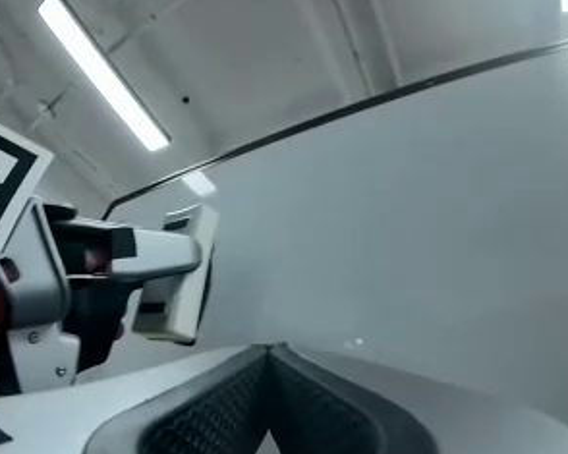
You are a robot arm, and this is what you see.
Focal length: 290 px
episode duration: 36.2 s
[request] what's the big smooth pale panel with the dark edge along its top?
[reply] a whiteboard
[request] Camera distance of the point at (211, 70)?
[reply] 215 cm
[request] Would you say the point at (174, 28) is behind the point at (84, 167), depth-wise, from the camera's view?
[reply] No
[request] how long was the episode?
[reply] 36.2 s
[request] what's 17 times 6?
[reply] 102
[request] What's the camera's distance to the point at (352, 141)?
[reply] 32 cm
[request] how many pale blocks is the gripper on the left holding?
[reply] one
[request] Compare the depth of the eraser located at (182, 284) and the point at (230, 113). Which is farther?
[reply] The point at (230, 113)
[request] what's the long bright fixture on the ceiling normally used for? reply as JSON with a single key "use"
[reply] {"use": "lighting the room"}
